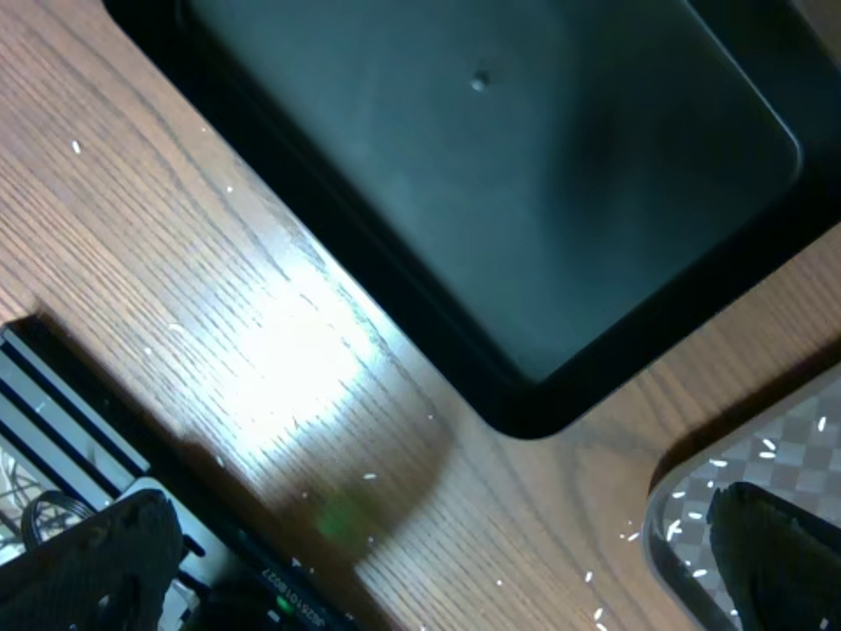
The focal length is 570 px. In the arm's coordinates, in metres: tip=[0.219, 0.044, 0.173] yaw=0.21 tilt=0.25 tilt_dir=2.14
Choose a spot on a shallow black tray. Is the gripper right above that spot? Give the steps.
Shallow black tray: pixel (540, 176)
Where the gripper would land: (473, 304)
Error right in the picture ≈ 0.029 m
Error up in the picture ≈ 0.060 m
Picture right, in the arm's axes = (cos(yaw), sin(yaw)) = (cos(0.21), sin(0.21)) = (0.978, 0.208)
Picture up, in the arm's axes = (-sin(yaw), cos(yaw)) = (-0.208, 0.978)
Move = error right · picture right + error up · picture up = 0.029 · (0.978, 0.208) + 0.060 · (-0.208, 0.978) = (0.016, 0.065) m
New position = tip + move = (0.219, 0.044) + (0.016, 0.065) = (0.235, 0.109) m
Distance to move = √(0.016² + 0.065²) = 0.067 m
Lined up (within 0.02 m)? 0.067 ≥ 0.02, so no
